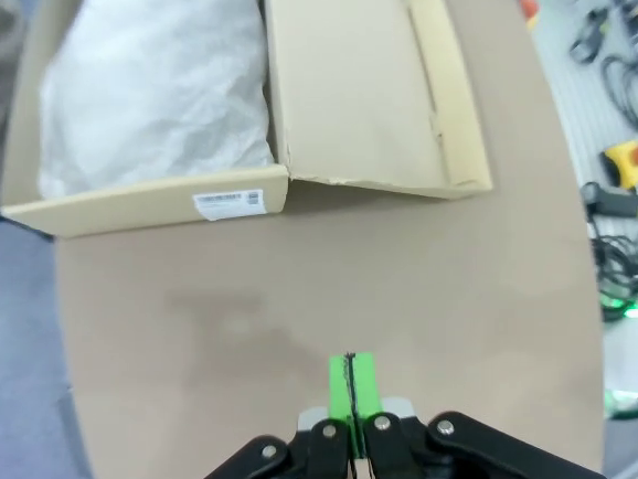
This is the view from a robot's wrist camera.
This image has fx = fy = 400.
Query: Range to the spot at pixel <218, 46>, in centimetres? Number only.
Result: 31.6
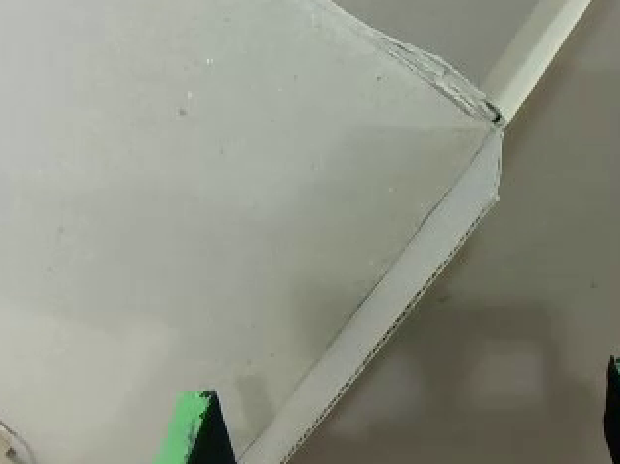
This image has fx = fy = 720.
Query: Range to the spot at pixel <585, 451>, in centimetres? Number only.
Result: 23.7
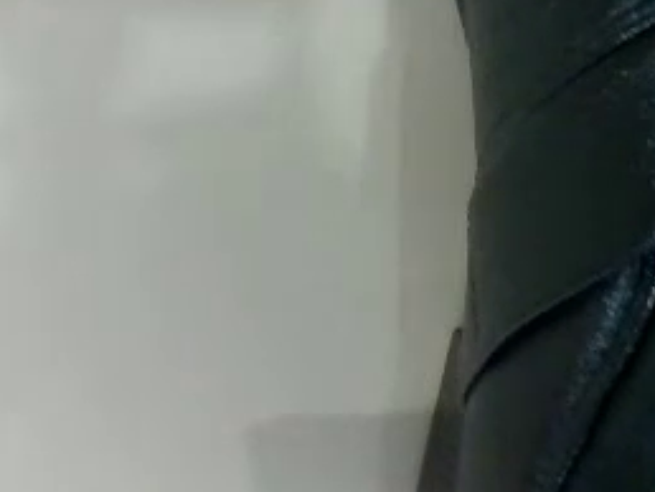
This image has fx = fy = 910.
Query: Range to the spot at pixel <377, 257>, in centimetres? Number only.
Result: 17.4
